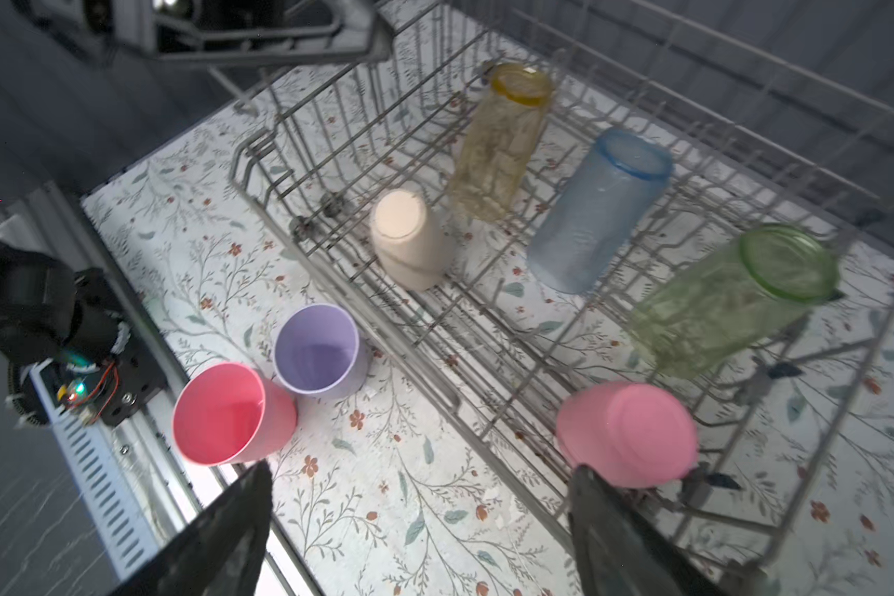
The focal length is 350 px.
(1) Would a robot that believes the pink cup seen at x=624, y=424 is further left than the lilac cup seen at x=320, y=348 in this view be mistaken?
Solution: yes
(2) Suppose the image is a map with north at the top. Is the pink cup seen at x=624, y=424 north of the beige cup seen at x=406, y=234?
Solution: no
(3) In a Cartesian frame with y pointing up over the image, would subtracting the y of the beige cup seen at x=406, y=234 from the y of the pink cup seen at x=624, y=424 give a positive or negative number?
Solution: negative
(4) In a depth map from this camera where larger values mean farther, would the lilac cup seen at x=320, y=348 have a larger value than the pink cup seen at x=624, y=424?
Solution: yes
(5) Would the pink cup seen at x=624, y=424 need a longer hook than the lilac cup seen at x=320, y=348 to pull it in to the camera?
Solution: no
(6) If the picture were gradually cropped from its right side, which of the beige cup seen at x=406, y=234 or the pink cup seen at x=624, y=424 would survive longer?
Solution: the beige cup
